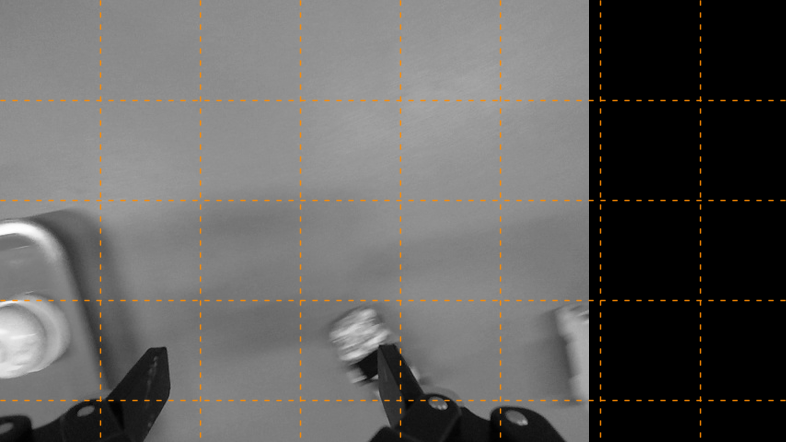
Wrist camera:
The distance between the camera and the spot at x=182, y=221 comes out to 280 millimeters.
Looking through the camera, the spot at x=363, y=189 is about 264 millimeters away.
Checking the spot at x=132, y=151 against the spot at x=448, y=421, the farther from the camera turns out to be the spot at x=132, y=151.
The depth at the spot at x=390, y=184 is 262 millimeters.
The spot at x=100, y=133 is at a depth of 275 millimeters.
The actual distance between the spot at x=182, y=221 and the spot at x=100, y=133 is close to 93 millimeters.
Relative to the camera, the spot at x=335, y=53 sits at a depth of 252 millimeters.
